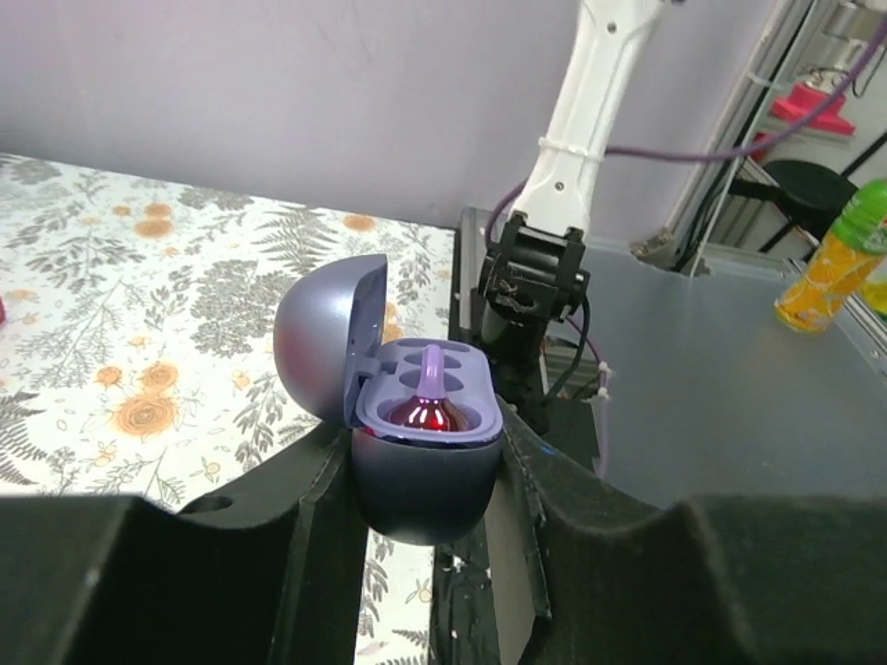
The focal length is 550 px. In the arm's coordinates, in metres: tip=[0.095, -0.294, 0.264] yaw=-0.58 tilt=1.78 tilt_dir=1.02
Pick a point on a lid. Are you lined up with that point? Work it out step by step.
Lid: pixel (330, 312)
Going straight down, the gripper lands: below the picture
Error right in the picture ~ -0.023 m
Error up in the picture ~ -0.036 m, ignoring height (the point only appears above the landing spot because of the viewpoint)
Picture right, in the arm's axes = (cos(yaw), sin(yaw)) = (cos(-0.58), sin(-0.58)) = (0.836, -0.548)
Picture up, in the arm's axes = (-sin(yaw), cos(yaw)) = (0.548, 0.836)
Move = error right * picture right + error up * picture up = -0.023 * (0.836, -0.548) + (-0.036) * (0.548, 0.836) = (-0.039, -0.017) m
Target = tip + move = (0.095, -0.294) + (-0.039, -0.017) = (0.056, -0.311) m
Length of the move = sqrt((-0.039)**2 + (-0.017)**2) = 0.043 m
Lined up (within 0.02 m)? 0.043 >= 0.02, so no
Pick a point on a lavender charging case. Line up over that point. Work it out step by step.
Lavender charging case: pixel (423, 481)
Going straight down, the gripper lands: below the picture
Error right in the picture ~ -0.005 m
Error up in the picture ~ -0.051 m, ignoring height (the point only appears above the landing spot because of the viewpoint)
Picture right, in the arm's axes = (cos(yaw), sin(yaw)) = (cos(-0.58), sin(-0.58)) = (0.836, -0.548)
Picture up, in the arm's axes = (-sin(yaw), cos(yaw)) = (0.548, 0.836)
Move = error right * picture right + error up * picture up = -0.005 * (0.836, -0.548) + (-0.051) * (0.548, 0.836) = (-0.032, -0.040) m
Target = tip + move = (0.095, -0.294) + (-0.032, -0.040) = (0.063, -0.334) m
Length of the move = sqrt((-0.032)**2 + (-0.040)**2) = 0.051 m
Already lined up (within 0.02 m)? 0.051 >= 0.02, so no
